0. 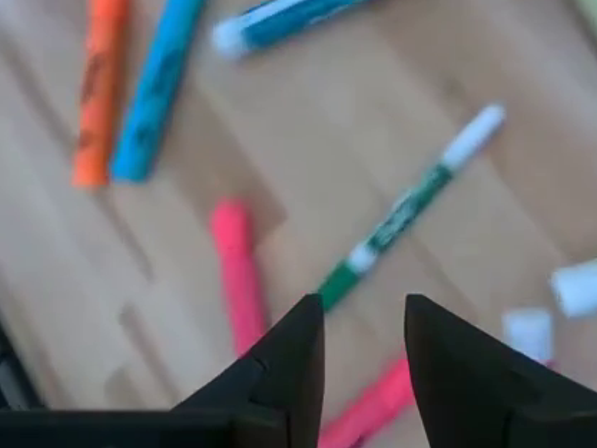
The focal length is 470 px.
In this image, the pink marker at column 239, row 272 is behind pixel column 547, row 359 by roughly 6 centimeters.
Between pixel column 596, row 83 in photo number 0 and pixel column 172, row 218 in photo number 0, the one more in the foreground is pixel column 596, row 83 in photo number 0.
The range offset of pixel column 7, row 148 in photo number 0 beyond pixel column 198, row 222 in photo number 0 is 7 centimeters.
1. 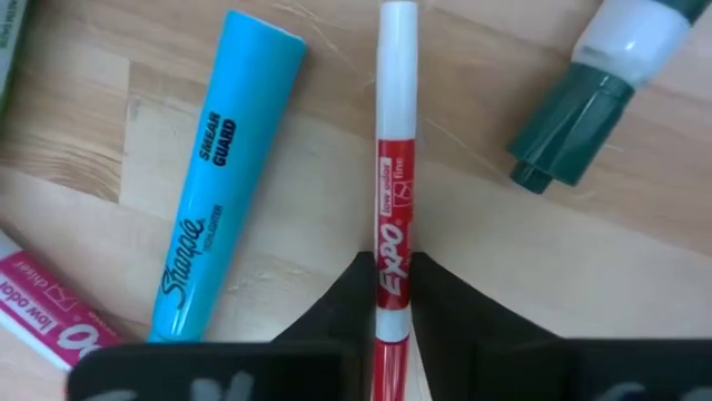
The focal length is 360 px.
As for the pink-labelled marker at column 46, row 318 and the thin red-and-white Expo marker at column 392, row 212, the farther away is the pink-labelled marker.
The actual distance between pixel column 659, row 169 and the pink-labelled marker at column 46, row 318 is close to 18 centimeters.
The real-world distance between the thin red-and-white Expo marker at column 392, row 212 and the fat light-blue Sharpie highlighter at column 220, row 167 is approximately 4 centimeters.
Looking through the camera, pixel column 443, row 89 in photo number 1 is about 9 centimeters away.
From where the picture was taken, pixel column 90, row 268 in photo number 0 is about 30 centimeters away.
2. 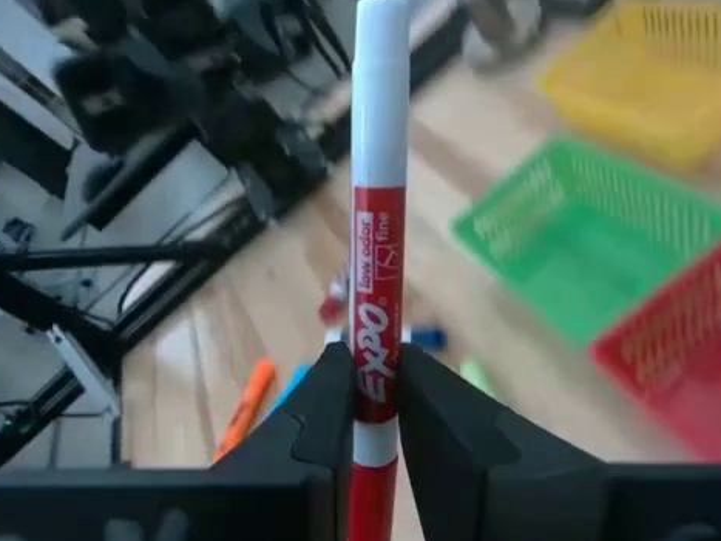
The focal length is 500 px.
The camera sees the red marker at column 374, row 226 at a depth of 9 centimeters.
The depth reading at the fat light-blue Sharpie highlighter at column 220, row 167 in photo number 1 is 9 centimeters.
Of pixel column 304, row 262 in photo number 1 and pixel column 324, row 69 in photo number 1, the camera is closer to pixel column 324, row 69 in photo number 1.
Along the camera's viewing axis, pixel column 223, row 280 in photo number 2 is 67 centimeters out.
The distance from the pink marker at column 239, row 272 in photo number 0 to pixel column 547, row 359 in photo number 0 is 14 centimeters.
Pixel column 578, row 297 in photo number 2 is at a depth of 38 centimeters.
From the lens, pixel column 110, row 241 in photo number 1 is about 12 centimeters away.
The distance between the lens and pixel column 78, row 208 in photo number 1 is 12 centimeters.
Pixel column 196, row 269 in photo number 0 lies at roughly 26 centimeters from the camera.
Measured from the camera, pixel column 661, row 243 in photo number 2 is 36 centimeters away.
